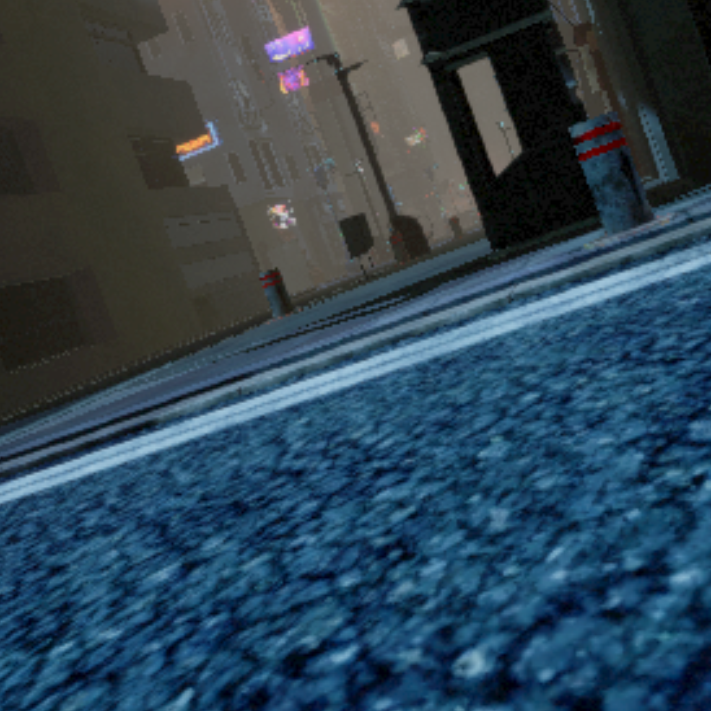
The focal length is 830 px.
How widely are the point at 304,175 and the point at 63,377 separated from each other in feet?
85.5

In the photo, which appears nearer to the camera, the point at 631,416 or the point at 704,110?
the point at 631,416

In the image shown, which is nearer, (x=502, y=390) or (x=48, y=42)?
(x=502, y=390)

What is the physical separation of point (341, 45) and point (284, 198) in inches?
1332

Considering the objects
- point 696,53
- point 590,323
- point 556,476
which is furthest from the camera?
point 696,53

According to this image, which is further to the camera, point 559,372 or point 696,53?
point 696,53

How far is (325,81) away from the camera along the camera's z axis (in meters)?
43.5

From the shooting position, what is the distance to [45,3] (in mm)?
18201

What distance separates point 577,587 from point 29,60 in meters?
18.7

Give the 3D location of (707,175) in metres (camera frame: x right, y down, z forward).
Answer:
(2.37, -1.21, 5.20)

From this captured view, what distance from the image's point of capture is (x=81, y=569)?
5.58 ft

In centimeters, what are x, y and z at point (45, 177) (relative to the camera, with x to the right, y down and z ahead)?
(-584, -353, 1702)

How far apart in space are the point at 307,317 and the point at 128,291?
1145 centimetres

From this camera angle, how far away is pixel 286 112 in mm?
39570

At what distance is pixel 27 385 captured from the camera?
48.7 ft

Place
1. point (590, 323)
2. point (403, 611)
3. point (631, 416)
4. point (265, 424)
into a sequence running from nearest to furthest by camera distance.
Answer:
point (403, 611)
point (631, 416)
point (590, 323)
point (265, 424)

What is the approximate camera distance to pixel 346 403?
2.37 meters

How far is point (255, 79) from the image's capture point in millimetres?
39656

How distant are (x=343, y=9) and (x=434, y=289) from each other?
234 feet

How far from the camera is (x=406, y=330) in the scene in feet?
11.5

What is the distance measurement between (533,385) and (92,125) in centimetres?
1851

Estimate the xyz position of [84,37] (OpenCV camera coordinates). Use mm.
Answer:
(-5948, -7193, 19163)

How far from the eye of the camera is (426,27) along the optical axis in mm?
5462
